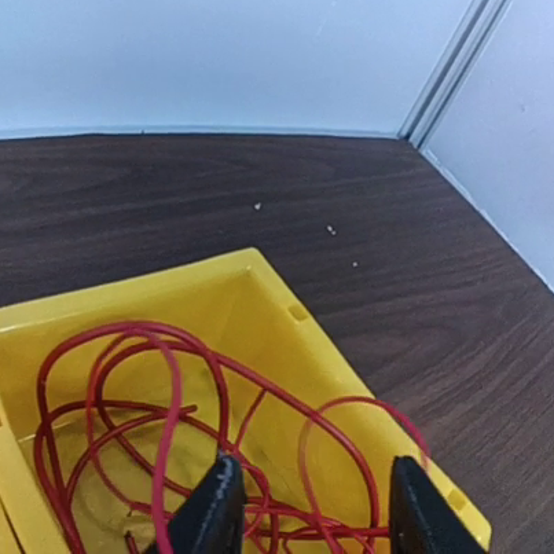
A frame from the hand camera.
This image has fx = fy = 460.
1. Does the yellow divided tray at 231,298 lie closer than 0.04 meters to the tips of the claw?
No.
